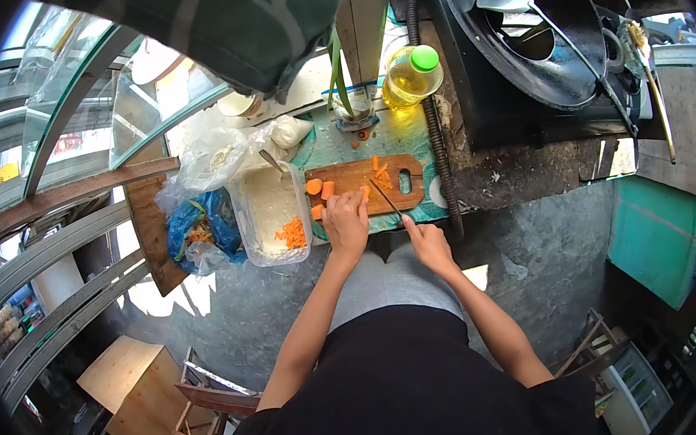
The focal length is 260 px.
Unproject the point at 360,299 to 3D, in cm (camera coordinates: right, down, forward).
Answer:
(2.2, 15.2, 45.8)

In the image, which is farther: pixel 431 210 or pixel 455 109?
pixel 431 210

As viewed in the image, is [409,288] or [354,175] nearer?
[409,288]

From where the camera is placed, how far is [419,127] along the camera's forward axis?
0.48 metres

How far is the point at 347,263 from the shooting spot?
41.0cm

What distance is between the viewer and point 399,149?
0.50 metres

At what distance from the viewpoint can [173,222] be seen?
479mm

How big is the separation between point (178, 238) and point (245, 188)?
205mm

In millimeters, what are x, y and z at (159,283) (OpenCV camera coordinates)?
(-431, 146, 457)

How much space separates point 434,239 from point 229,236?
1.359 ft

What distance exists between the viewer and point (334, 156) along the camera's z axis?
0.51 m

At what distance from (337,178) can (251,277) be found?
1.22 metres

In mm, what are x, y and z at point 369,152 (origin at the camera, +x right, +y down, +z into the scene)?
(43, -131, 503)

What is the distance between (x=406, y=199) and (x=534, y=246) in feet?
4.34

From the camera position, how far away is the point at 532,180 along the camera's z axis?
478 mm

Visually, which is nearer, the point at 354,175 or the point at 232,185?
the point at 232,185

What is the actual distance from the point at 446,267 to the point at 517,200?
0.872ft

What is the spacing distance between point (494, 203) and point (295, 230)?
439 mm

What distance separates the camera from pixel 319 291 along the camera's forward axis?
15.82 inches

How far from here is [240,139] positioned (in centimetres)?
38.5

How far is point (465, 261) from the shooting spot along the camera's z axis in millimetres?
1360
